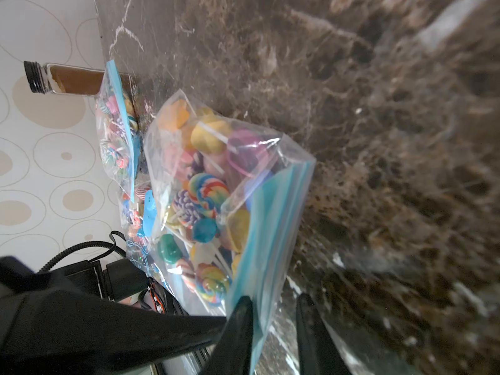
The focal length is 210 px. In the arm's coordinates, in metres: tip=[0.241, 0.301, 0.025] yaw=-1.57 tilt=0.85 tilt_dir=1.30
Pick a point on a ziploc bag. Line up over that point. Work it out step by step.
Ziploc bag: at (115, 115)
Where the gripper would land: (274, 306)
Error right in the picture: about -0.292 m
Error up in the picture: about 0.086 m
Picture right, in the arm's axes = (cos(yaw), sin(yaw)) = (cos(-1.57), sin(-1.57)) = (0.001, -1.000)
Picture up, in the arm's axes = (-sin(yaw), cos(yaw)) = (1.000, 0.001)
Move = error right * picture right + error up * picture up = -0.292 * (0.001, -1.000) + 0.086 * (1.000, 0.001) = (0.086, 0.292) m
Goal = tip + move = (0.241, 0.301) + (0.086, 0.292) = (0.327, 0.593) m
Length of the move = sqrt(0.086^2 + 0.292^2) = 0.304 m
Lined up before the move (within 0.02 m)? 0.304 >= 0.02, so no
